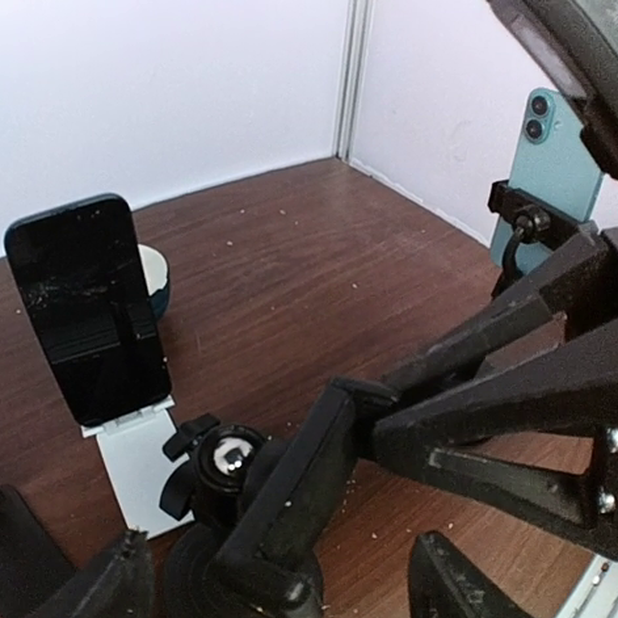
Tapping the blue-edged phone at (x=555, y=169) on its left edge sends it which way, toward the centre or away from the centre of the image? Format: JSON
Answer: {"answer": "away from the centre"}
With the camera's leftward direction counted as positive, is the sideways correction the gripper needs to line up with the blue-edged phone negative or positive? Format: JSON
Answer: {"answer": "negative"}
To move the black stand at (x=19, y=564) closer to the middle of the picture, which way would it have to go, left or right? Format: JSON
Answer: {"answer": "right"}
